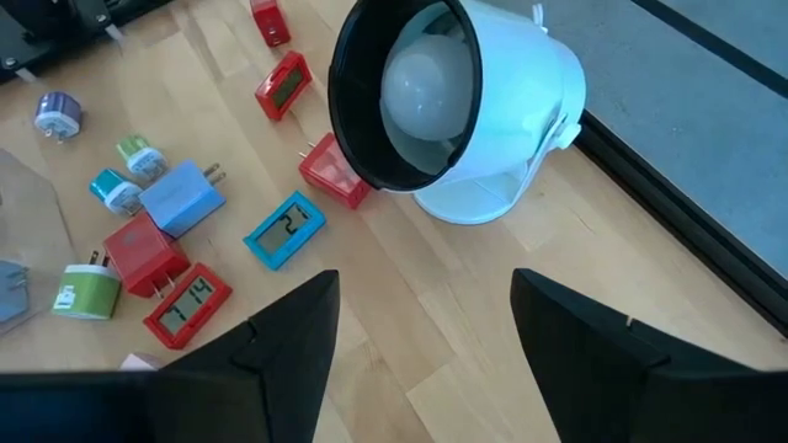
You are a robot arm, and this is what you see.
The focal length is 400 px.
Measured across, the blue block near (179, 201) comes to 5.4 cm.
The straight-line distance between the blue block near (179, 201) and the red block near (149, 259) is 5.4 cm.
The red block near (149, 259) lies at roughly 32.5 cm from the camera.
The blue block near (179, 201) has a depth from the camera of 34.5 cm.
